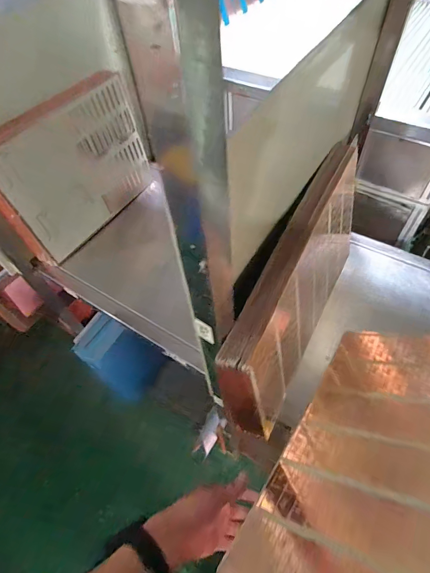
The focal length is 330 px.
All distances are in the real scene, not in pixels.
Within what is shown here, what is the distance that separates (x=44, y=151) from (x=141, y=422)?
103.9cm

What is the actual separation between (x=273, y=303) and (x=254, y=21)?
135.6 cm

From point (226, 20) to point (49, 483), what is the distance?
72.69 inches

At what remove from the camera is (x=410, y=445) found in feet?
2.309

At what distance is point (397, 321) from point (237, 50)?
3.868 ft

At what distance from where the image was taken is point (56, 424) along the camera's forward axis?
4.411ft

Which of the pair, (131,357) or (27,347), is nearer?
(131,357)

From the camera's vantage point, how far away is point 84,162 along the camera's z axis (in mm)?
888

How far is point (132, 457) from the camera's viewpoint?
1318mm

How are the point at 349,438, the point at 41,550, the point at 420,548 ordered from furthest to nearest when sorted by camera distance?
1. the point at 41,550
2. the point at 349,438
3. the point at 420,548

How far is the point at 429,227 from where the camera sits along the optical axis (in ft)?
4.939

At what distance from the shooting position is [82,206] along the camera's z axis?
93.3cm

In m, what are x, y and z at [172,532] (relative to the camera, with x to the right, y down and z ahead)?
(-0.060, 0.346, 0.463)

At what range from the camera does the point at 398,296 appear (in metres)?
0.816

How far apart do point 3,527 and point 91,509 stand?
0.963ft

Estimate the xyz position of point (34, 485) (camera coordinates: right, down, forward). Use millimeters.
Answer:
(-683, 755, 1245)

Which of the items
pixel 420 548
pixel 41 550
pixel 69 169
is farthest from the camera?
pixel 41 550

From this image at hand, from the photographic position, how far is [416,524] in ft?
2.056

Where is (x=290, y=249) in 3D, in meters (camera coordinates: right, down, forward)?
(0.114, -0.056, 0.499)

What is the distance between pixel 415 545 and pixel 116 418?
105.8 centimetres

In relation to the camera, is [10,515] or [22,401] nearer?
[10,515]

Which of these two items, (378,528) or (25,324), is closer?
(378,528)

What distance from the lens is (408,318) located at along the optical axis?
0.796m
